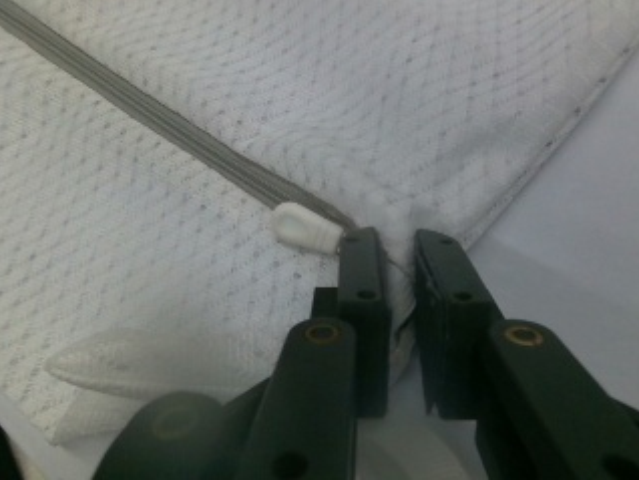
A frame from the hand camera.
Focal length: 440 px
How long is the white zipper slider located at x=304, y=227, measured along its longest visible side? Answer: ~17 mm
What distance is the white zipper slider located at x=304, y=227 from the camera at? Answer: ~100 mm
